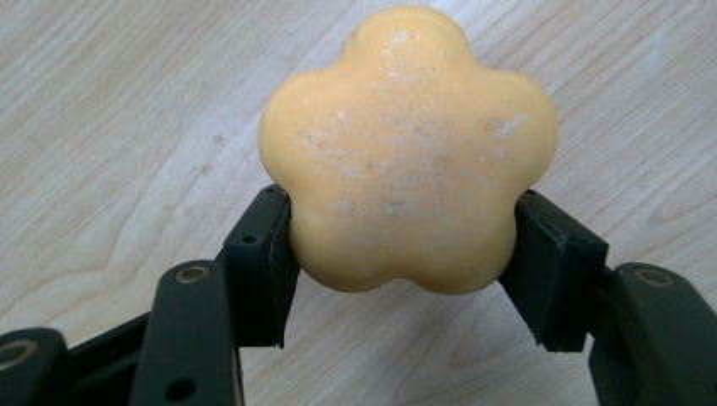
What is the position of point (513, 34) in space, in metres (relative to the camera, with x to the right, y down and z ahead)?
(0.052, -0.057, 0.122)

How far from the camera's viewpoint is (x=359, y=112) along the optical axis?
2.49 inches

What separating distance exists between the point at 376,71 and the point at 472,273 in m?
0.041

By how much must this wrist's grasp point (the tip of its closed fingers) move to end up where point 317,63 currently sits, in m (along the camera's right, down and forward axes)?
(-0.024, -0.051, 0.016)

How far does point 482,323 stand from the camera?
0.463 feet

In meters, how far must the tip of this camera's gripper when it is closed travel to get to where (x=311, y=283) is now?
0.051

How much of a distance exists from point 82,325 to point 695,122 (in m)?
0.242

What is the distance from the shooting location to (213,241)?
139mm

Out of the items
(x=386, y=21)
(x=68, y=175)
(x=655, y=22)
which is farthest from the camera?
(x=68, y=175)

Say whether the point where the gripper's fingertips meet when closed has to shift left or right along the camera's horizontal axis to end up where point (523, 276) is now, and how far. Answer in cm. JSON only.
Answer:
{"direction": "right", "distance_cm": 2.5}

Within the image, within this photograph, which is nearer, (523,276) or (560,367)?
(523,276)

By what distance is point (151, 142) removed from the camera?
0.135m

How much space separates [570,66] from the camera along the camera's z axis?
0.123 meters

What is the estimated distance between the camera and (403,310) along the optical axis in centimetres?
14.2

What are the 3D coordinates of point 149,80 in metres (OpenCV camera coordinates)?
(-0.076, -0.045, 0.132)

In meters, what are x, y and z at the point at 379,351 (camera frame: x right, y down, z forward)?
(0.008, 0.059, 0.146)

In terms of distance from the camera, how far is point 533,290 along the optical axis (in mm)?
74

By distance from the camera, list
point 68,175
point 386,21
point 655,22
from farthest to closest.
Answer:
point 68,175
point 655,22
point 386,21

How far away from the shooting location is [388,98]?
2.46 inches

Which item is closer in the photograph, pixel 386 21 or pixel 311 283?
pixel 386 21

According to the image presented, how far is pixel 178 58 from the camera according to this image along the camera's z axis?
0.130 metres

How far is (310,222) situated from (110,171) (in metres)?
0.111

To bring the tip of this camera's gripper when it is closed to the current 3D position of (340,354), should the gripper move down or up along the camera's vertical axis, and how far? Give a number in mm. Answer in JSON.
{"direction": "down", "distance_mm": 59}

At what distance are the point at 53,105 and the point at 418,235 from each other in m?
0.149

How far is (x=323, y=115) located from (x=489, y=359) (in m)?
0.125
